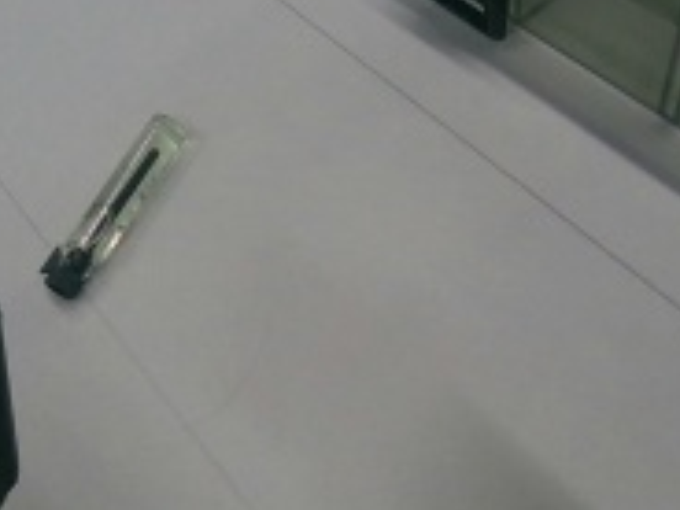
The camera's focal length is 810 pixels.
1. Please tell me the depth of the point at [112, 134] as seen from the camera. [inches] No need to be exact.
9
2. So how far is the point at [264, 234] from the point at [445, 304] (inches)? No need to be exact.
2
3. Estimate depth: the point at [323, 116]. [inches] No need to be exact.
8
